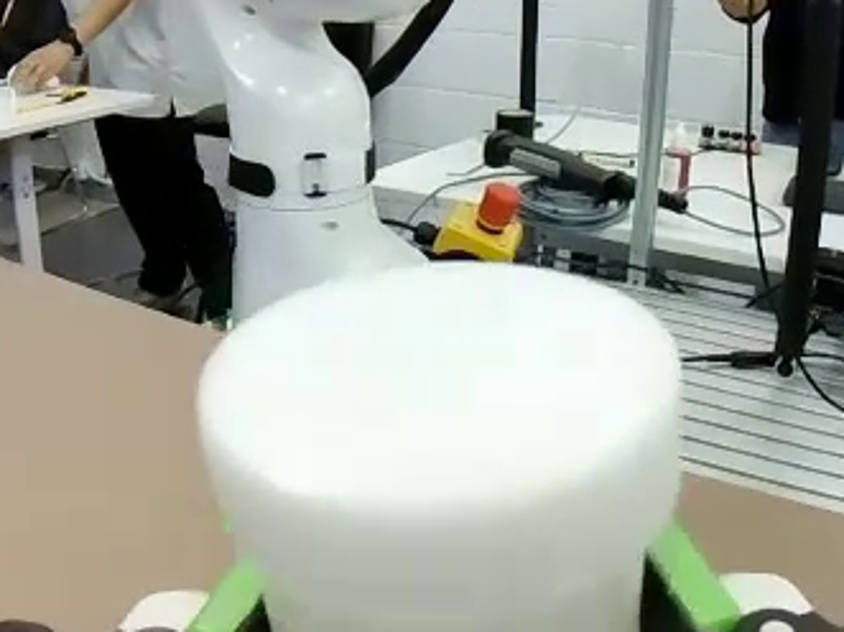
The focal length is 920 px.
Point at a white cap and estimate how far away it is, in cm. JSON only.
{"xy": [442, 437], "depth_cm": 10.3}
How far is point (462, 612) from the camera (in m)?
0.097
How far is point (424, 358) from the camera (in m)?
0.119
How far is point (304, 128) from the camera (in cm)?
66.6
